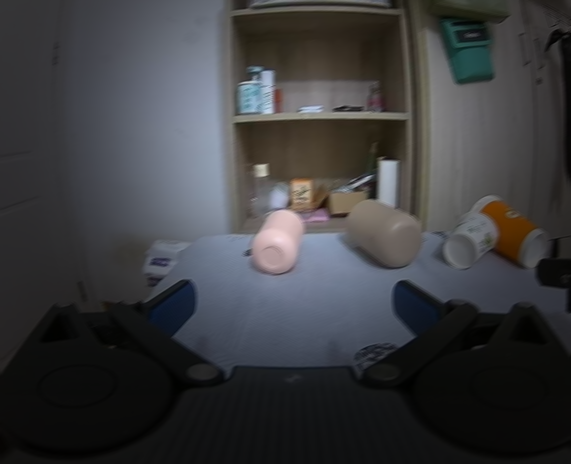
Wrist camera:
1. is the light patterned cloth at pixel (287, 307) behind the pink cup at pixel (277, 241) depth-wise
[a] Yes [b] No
[b]
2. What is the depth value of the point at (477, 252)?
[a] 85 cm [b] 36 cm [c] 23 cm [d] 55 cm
[b]
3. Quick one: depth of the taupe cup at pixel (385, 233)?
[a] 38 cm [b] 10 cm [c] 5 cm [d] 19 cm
[a]
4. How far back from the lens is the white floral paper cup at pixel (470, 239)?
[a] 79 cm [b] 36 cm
[b]
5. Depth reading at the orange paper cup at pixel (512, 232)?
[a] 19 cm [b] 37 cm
[b]
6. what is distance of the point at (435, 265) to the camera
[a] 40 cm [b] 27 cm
[a]
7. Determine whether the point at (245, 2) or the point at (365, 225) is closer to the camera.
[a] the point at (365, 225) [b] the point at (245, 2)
[a]
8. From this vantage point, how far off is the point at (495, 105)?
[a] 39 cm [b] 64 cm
[b]
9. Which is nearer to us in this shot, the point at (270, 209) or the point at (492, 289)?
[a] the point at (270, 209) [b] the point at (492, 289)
[b]
